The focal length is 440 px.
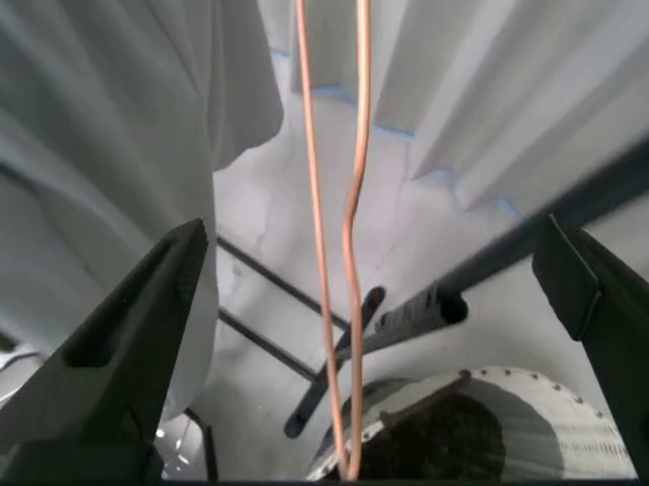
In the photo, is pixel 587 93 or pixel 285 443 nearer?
pixel 587 93

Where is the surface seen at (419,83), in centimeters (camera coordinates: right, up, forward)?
(23.4, 39.1, 105.5)

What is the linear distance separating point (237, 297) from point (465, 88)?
2.316ft

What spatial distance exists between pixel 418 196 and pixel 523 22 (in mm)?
569

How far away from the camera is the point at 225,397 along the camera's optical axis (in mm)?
1014

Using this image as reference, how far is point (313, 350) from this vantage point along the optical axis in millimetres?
1057

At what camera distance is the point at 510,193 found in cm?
114.9

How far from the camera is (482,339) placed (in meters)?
1.126

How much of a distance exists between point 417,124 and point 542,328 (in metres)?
0.654

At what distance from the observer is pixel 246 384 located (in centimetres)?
102.9

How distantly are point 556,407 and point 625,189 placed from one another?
0.661 metres

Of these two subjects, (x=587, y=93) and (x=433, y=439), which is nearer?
(x=587, y=93)

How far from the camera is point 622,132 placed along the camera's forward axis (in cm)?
80.1

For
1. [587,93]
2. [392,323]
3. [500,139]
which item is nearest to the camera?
[392,323]

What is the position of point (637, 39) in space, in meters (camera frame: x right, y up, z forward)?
(0.490, 0.318, 0.658)

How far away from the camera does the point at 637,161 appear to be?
164 millimetres

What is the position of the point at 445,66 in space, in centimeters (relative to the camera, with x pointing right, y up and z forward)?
(27.2, 39.6, 96.6)

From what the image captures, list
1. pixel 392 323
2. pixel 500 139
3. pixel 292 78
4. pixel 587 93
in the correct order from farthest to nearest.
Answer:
pixel 292 78 > pixel 500 139 > pixel 587 93 > pixel 392 323

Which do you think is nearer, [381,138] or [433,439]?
[433,439]

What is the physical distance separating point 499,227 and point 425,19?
60.5cm

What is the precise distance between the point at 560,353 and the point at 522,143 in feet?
1.932

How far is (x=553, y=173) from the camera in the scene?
0.996m

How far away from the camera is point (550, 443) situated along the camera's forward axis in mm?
784
